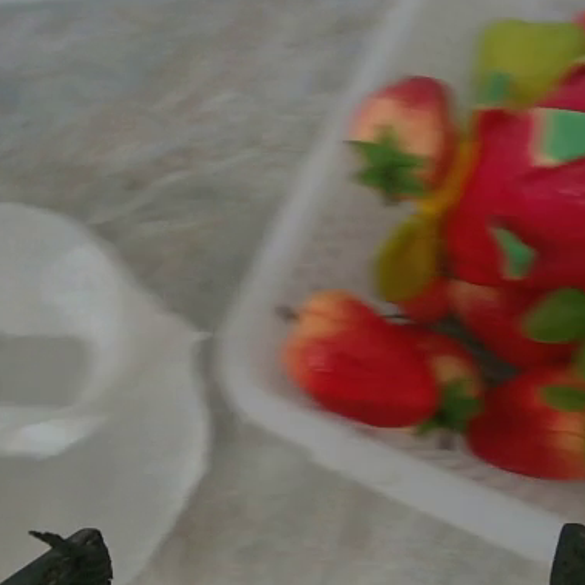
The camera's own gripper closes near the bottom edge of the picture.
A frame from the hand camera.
Question: How far back from the lens is the strawberry at <358, 365>? Round it. Reply in plain English.
Answer: Around 25 cm.

Question: Is the strawberry at <358, 365> to the gripper's left or to its right? Reply in plain English.
Answer: The strawberry at <358, 365>? right.

